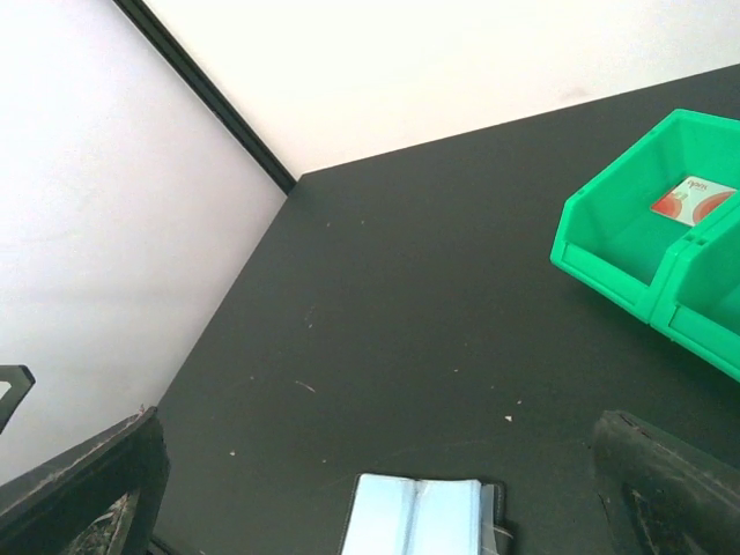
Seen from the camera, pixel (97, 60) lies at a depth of 30.2 in.
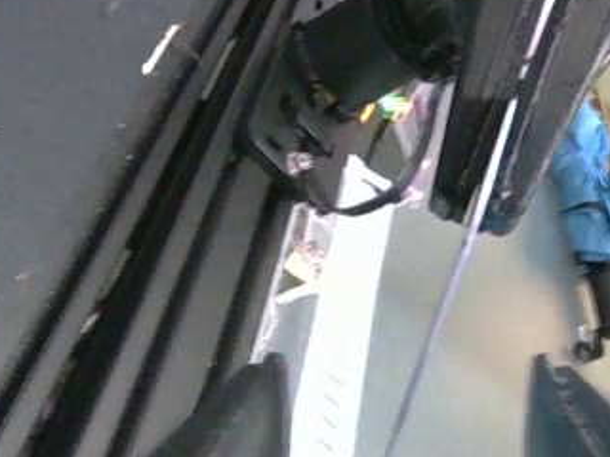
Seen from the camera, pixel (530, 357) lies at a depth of 22.5 in.
